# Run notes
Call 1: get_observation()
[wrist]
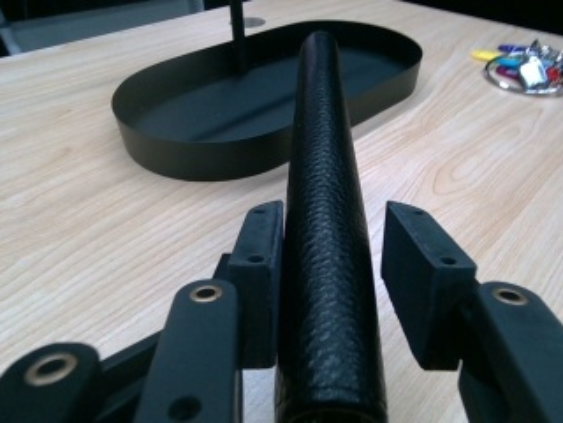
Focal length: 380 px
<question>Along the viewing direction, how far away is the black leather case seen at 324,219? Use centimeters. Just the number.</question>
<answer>9.9</answer>
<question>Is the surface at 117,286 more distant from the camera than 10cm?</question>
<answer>yes</answer>
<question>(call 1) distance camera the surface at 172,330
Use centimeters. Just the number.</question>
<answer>6.1</answer>
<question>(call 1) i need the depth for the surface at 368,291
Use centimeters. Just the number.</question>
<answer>8.6</answer>
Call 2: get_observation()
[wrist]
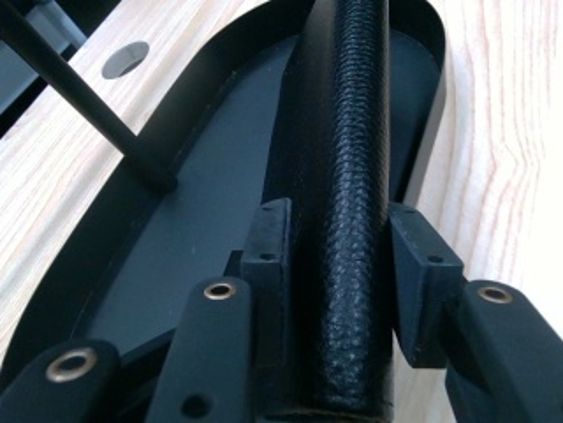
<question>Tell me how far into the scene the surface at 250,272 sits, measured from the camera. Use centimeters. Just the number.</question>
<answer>7.6</answer>
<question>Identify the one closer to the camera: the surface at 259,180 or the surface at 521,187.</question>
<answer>surface at 521,187</answer>
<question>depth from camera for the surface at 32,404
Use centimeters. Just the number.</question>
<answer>5.0</answer>
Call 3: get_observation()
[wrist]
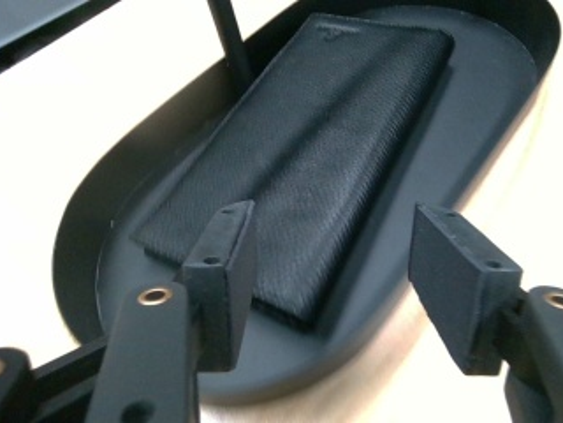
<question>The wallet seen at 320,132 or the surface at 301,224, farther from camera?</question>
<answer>wallet seen at 320,132</answer>
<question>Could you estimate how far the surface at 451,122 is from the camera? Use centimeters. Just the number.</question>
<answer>20.1</answer>
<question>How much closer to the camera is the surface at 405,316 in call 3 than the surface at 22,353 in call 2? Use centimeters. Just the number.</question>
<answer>2.4</answer>
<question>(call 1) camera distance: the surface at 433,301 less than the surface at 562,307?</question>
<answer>yes</answer>
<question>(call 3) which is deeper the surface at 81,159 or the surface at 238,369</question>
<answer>surface at 81,159</answer>
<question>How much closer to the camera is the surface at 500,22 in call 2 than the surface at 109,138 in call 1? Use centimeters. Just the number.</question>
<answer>9.1</answer>
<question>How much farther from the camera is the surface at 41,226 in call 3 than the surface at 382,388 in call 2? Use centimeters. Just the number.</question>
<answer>14.0</answer>
